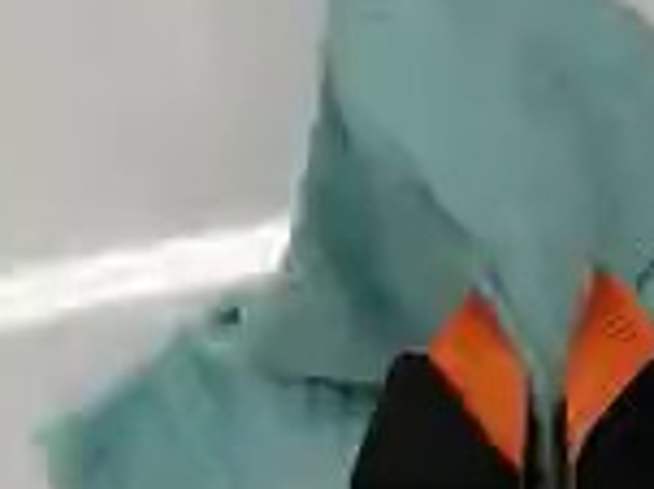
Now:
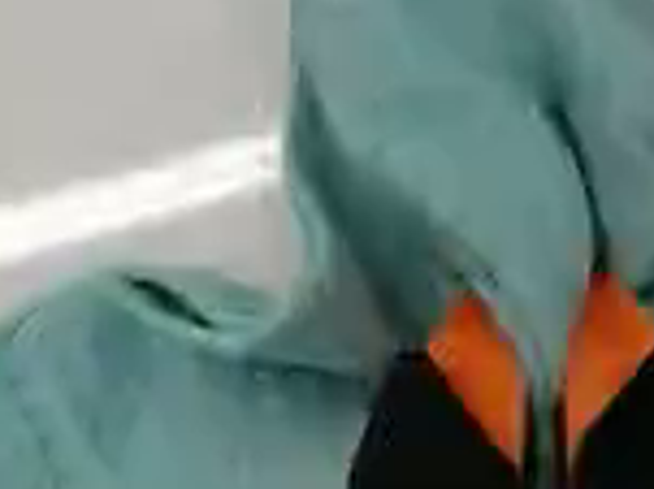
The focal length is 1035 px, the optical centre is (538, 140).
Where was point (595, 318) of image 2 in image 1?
moved
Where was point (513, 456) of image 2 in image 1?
moved
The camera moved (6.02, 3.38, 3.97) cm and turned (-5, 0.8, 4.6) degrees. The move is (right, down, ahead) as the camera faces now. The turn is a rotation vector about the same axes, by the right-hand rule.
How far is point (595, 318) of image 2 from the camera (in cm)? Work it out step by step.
Match in image 1: it moved, so can't triangulate
Estimated depth ≈ 16.6 cm
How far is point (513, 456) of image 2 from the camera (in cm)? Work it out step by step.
Match in image 1: it moved, so can't triangulate
Estimated depth ≈ 14.0 cm
